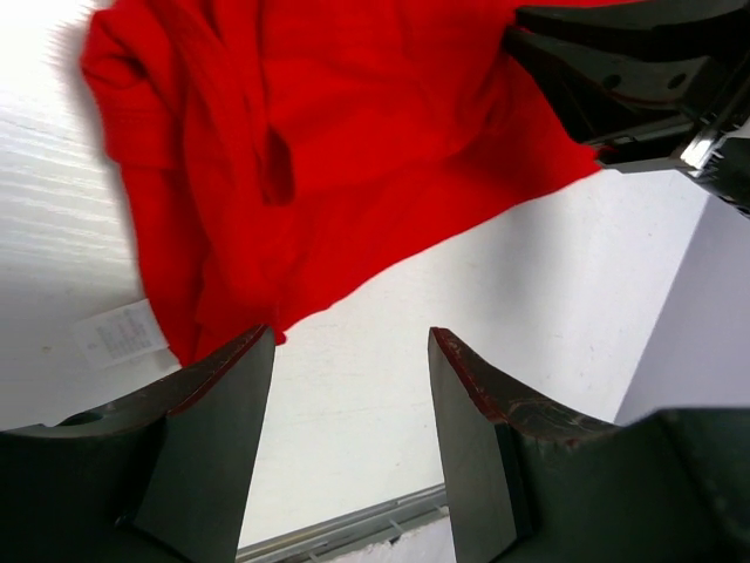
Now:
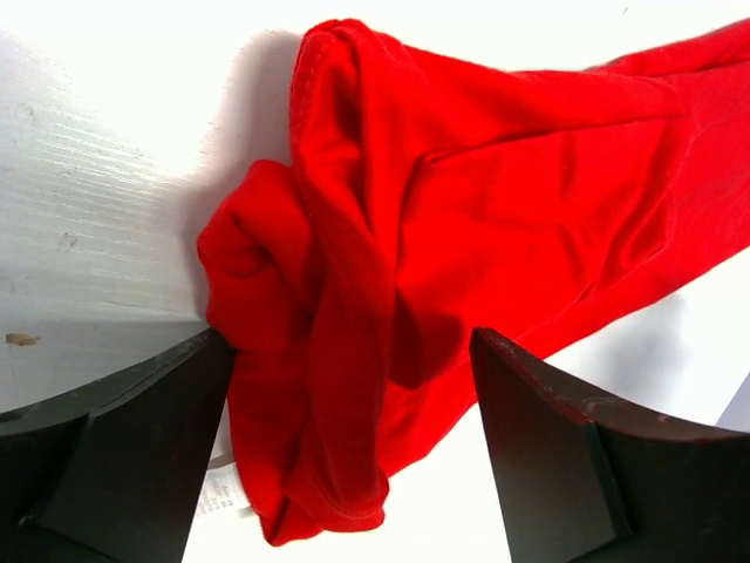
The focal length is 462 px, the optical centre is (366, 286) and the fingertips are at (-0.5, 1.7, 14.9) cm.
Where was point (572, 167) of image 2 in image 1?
[409, 25]
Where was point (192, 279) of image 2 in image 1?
[88, 117]
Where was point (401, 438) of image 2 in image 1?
[297, 276]
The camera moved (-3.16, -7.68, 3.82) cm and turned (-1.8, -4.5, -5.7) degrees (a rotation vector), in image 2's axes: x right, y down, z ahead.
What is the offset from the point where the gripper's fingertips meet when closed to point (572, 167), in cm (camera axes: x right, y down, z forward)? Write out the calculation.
In image 1: (409, 25)
Lens distortion: small
With the camera's turn undone = (409, 25) rotated by (1.8, 4.5, 5.7) degrees = (474, 10)
Disparity in y = 10 - 167 = -157 px
Pixels from centre = 10 - 286 = -276 px
Depth = (focal length * move down - pixels from centre * move ahead) / disparity = (462 * (-7.68) - (-276) * 3.82) / (-157) = (-3548.16 - (-1054.32)) / (-157) = -2493.84 / (-157) = 15.9 cm
Right of the camera = (x - centre x) * depth / focal length = (572 - 366) * 15.9 / 462 = 7.1 cm
Down from the camera = (y - centre y) * depth / focal length = (167 - 286) * 15.9 / 462 = -4.1 cm
From the fingertips = (right, down, depth) - fingertips = (7.1, -4.1, 15.9) - (-0.5, 1.7, 14.9) = (7.6, -5.8, 1.0) cm
Would the fingertips close on that exact spot? no
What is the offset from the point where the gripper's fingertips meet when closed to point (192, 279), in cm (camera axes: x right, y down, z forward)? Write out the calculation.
In image 1: (88, 117)
Lens distortion: small
With the camera's turn undone = (88, 117) rotated by (1.8, 4.5, 5.7) degrees = (150, 83)
Disparity in y = 83 - 279 = -196 px
Pixels from centre = 83 - 286 = -203 px
Depth = (focal length * move down - pixels from centre * move ahead) / disparity = (462 * (-7.68) - (-203) * 3.82) / (-196) = (-3548.16 - (-775.46)) / (-196) = -2772.7 / (-196) = 14.1 cm
Right of the camera = (x - centre x) * depth / focal length = (192 - 366) * 14.1 / 462 = -5.3 cm
Down from the camera = (y - centre y) * depth / focal length = (279 - 286) * 14.1 / 462 = -0.2 cm
From the fingertips = (right, down, depth) - fingertips = (-5.3, -0.2, 14.1) - (-0.5, 1.7, 14.9) = (-4.8, -1.9, -0.8) cm
Would the fingertips close on that exact spot? maybe
